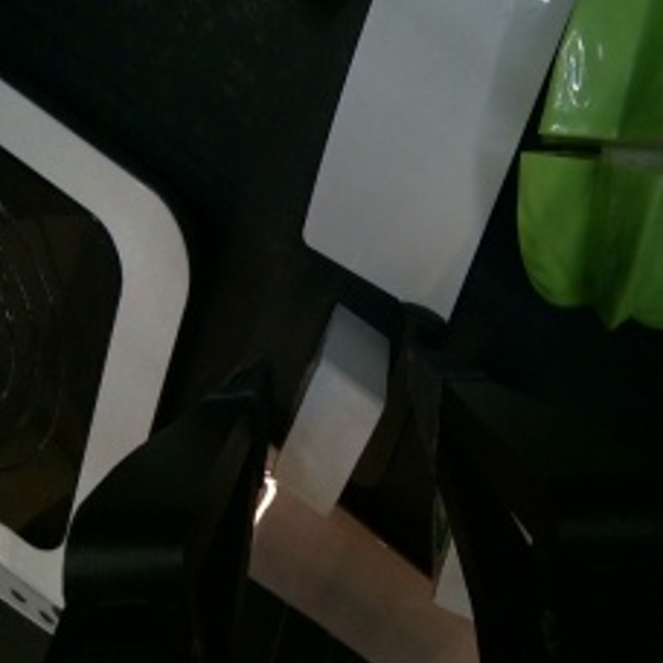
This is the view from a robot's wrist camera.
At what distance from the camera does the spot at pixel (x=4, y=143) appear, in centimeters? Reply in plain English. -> In camera coordinates, the spot at pixel (x=4, y=143) has a depth of 13.3 cm.
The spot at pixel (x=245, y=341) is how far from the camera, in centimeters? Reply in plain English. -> In camera coordinates, the spot at pixel (x=245, y=341) has a depth of 17.4 cm.
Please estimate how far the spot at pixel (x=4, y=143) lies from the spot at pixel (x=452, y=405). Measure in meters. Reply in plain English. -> Between the spot at pixel (x=4, y=143) and the spot at pixel (x=452, y=405), the distance is 0.141 m.
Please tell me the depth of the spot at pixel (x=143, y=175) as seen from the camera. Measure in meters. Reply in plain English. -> The spot at pixel (x=143, y=175) has a depth from the camera of 0.133 m.
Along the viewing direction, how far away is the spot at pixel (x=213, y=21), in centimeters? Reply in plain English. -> The camera sees the spot at pixel (x=213, y=21) at a depth of 14.4 cm.
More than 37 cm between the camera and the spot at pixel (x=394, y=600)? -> no
